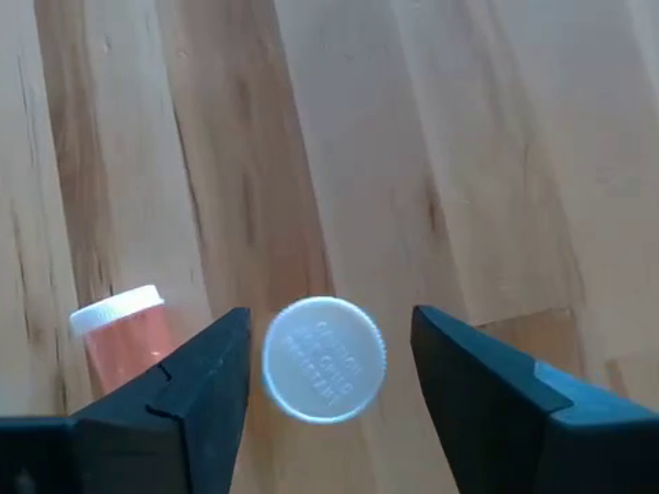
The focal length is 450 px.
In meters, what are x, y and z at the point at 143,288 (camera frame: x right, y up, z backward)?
(-0.059, -0.013, -0.136)

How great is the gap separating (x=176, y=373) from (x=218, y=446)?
0.053 ft

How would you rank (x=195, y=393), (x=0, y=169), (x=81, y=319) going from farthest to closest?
(x=0, y=169), (x=81, y=319), (x=195, y=393)

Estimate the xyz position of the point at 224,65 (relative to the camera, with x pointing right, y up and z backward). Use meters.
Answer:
(-0.039, 0.067, -0.161)

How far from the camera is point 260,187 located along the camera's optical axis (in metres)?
0.157

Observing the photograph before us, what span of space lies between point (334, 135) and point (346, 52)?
0.106 feet

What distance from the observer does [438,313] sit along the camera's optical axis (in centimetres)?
10.2

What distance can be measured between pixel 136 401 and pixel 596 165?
0.178 metres

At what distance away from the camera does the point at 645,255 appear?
17.1 centimetres

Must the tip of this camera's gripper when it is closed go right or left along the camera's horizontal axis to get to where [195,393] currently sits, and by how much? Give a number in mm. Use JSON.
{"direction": "left", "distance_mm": 22}

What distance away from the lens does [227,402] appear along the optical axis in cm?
7.8

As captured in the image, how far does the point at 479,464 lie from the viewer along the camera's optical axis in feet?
0.256

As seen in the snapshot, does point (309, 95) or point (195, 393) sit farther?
point (309, 95)

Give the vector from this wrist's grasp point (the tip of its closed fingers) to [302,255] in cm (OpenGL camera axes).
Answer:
(-1.2, 1.6, -4.7)

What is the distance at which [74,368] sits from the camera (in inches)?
5.65

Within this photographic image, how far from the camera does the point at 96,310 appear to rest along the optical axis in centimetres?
12.6

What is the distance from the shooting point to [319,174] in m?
0.160

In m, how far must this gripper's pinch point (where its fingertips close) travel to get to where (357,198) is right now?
0.063

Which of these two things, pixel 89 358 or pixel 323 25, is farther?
pixel 323 25

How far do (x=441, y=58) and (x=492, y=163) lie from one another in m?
0.044

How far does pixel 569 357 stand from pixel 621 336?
2.1 cm

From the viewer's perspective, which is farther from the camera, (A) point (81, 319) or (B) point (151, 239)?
(B) point (151, 239)

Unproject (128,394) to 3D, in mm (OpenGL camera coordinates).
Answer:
(-29, -21, -62)

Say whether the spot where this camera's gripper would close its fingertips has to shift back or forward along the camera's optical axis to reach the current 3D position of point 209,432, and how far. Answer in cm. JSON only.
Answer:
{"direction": "back", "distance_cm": 4.2}

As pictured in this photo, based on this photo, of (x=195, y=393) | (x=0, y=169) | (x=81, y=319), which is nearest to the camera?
(x=195, y=393)

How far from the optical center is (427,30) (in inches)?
6.75

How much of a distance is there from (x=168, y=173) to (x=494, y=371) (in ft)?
0.411
